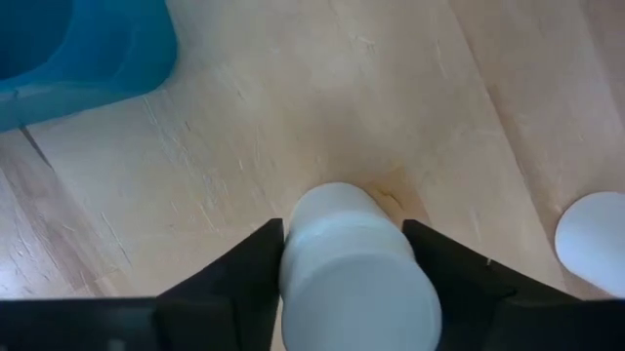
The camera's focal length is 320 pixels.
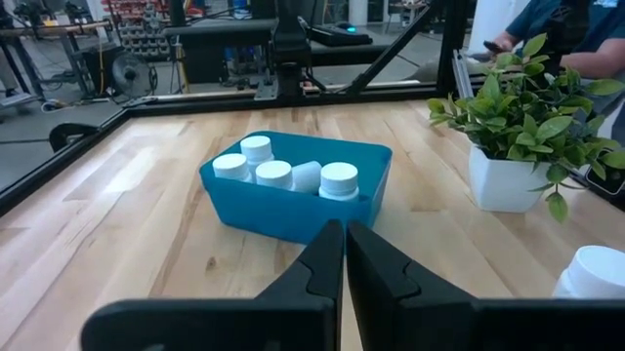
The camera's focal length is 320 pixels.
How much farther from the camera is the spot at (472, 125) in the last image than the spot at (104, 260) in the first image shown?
19.4 cm.
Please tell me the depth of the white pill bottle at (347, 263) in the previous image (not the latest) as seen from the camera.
6.7 cm.
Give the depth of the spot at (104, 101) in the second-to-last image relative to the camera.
12.6 cm.
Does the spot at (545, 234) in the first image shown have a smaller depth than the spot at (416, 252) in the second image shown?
Yes.
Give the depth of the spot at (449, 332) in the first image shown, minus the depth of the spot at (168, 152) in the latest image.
-46.0 cm.
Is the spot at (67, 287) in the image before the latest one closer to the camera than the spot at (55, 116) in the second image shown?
Yes.
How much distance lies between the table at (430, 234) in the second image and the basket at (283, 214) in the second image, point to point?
16.0 cm.
